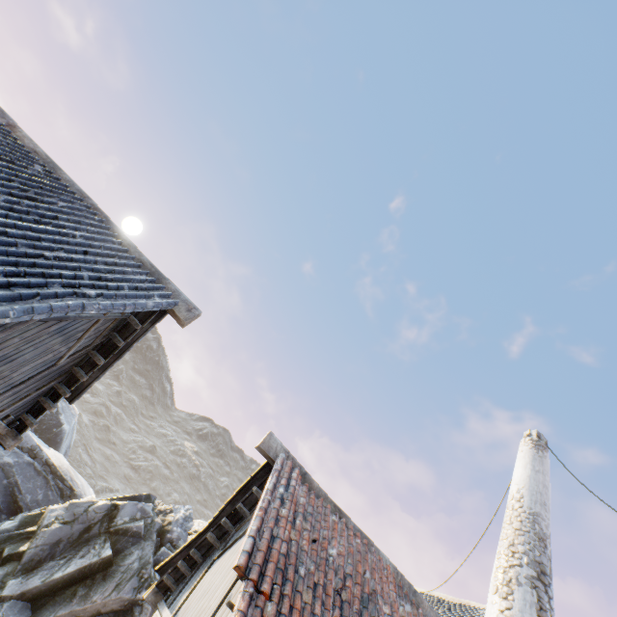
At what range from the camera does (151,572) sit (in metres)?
9.40

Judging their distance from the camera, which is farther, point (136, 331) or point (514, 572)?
point (514, 572)

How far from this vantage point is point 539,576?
675 cm

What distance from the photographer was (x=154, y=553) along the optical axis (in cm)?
1012

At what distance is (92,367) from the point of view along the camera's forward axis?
557 centimetres

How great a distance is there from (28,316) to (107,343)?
9.07 feet

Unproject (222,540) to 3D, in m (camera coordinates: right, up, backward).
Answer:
(-1.62, -4.36, -5.80)

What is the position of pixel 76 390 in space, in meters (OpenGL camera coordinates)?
(-4.19, -1.49, -5.58)

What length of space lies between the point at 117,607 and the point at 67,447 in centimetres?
1984

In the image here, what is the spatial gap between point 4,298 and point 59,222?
230cm

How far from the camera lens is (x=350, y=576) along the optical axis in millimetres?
4723

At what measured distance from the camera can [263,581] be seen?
11.5 ft

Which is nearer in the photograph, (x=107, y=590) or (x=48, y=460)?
(x=107, y=590)

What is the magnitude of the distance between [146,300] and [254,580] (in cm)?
396

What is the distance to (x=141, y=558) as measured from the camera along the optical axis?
9.51 metres

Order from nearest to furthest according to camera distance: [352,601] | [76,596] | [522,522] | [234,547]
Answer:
1. [352,601]
2. [234,547]
3. [522,522]
4. [76,596]

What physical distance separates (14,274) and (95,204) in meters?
3.10

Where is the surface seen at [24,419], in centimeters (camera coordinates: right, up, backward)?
(-499, -196, -543)

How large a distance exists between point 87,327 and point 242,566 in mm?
4017

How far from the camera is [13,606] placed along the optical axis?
7.65 m

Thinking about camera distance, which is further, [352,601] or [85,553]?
[85,553]

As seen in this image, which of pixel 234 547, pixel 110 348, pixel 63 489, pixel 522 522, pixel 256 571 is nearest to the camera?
pixel 256 571

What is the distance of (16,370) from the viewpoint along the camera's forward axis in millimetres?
4344
